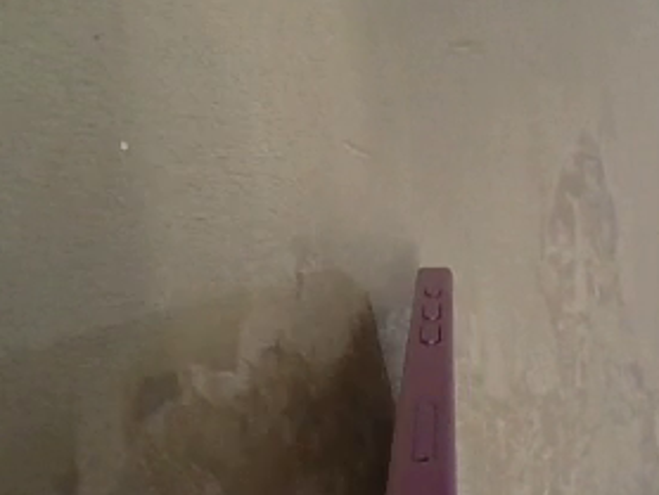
Q1. How far away does the point at 306,382 sit from the point where this was shot? Use a full sentence.
A1. The point at 306,382 sits 18.8 cm from the camera.

Q2. Estimate the true distance between the point at 532,287 and the point at 306,382. Use a full sentence.
A2. From the point at 532,287 to the point at 306,382 it is 12.2 cm.

Q3. I need to know if the point at 100,60 is closer than 6 cm to the camera. (yes/no)
A3. No

Q4. hey which is further back, the point at 532,287 or the point at 100,10
Use a full sentence.
A4. Of the point at 532,287 and the point at 100,10, the one farther from the camera is the point at 532,287.

Q5. Depth of the point at 562,439 from the viewer? Use a full sentence.
A5. Looking through the camera, the point at 562,439 is about 30.7 cm away.

